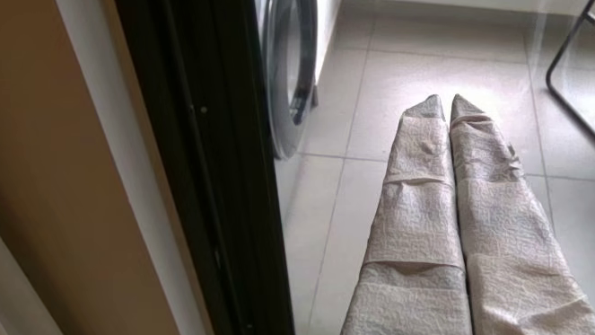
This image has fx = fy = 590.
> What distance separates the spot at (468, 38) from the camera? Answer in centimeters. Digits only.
201.3
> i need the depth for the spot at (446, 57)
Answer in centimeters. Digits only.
194.0
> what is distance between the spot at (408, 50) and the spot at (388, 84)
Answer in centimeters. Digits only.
20.7
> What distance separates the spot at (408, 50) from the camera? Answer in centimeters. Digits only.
199.3
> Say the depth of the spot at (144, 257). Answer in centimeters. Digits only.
77.2
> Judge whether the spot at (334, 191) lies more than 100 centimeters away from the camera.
Yes
